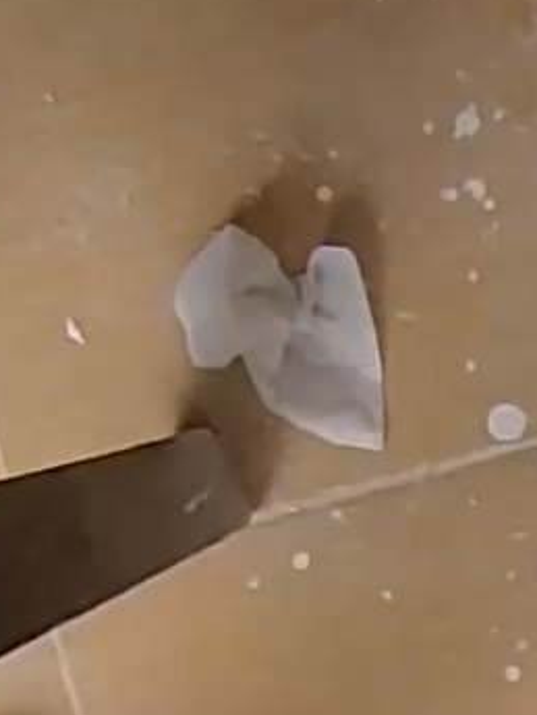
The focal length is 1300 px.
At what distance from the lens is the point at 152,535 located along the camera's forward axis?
0.58m

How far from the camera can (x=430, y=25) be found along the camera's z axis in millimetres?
687

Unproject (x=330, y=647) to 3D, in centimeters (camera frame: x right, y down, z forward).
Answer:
(3.5, 16.2, 71.7)

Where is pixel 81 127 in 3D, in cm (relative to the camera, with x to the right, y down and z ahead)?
(-10.0, -12.4, 71.4)

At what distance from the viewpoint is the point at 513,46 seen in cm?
68.2

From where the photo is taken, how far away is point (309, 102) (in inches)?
27.61

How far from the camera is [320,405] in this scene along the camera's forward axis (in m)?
0.70

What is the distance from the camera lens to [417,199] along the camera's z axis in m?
0.70

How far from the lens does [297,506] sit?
716 mm

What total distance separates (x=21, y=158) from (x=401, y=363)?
0.767ft

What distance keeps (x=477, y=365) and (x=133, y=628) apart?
0.24m

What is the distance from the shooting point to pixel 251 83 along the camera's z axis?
0.70m

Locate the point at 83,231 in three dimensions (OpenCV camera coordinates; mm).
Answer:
(-100, -68, 719)

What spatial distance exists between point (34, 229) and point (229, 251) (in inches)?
4.75

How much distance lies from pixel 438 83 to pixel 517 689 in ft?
1.10

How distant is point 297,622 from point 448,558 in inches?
3.61

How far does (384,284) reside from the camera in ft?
2.30
